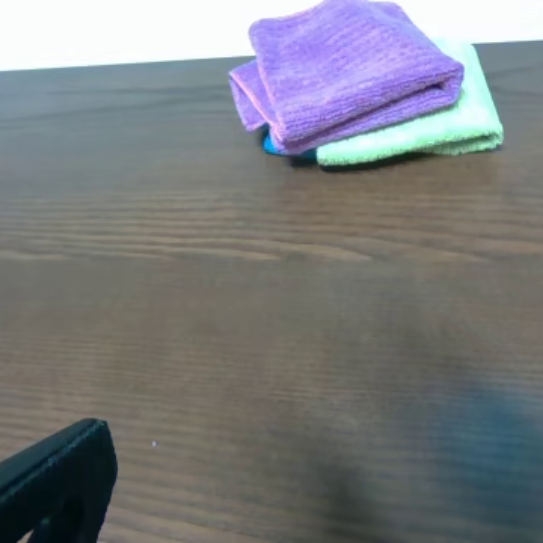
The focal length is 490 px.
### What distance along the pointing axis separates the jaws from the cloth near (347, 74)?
about 31.8 cm

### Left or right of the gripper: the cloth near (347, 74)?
right

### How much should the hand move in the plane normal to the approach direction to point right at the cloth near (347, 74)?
right 1.1 cm, up 4.4 cm

